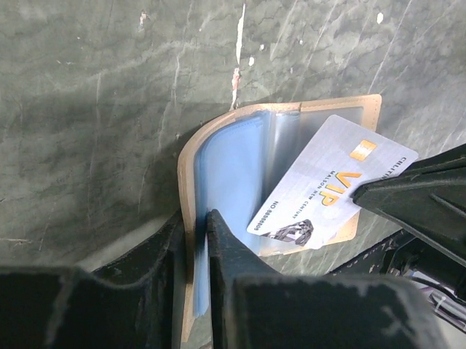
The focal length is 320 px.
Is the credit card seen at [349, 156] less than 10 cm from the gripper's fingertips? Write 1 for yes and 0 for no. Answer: 1
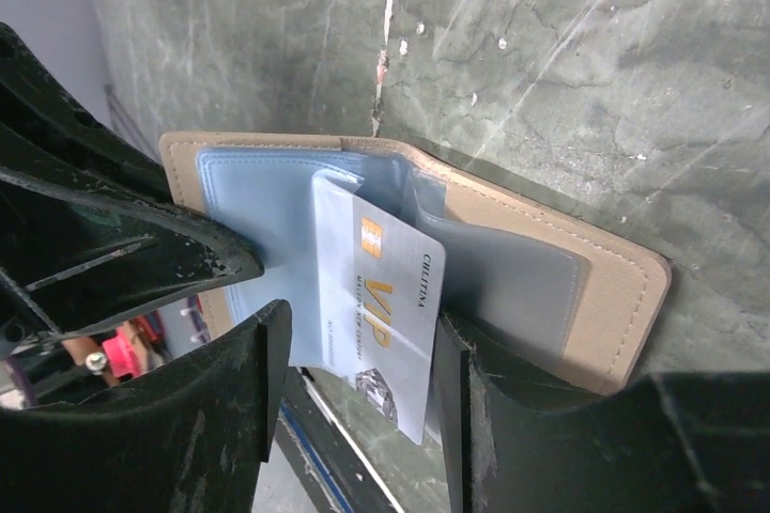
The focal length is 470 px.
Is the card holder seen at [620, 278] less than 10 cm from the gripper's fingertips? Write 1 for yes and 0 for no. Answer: 1
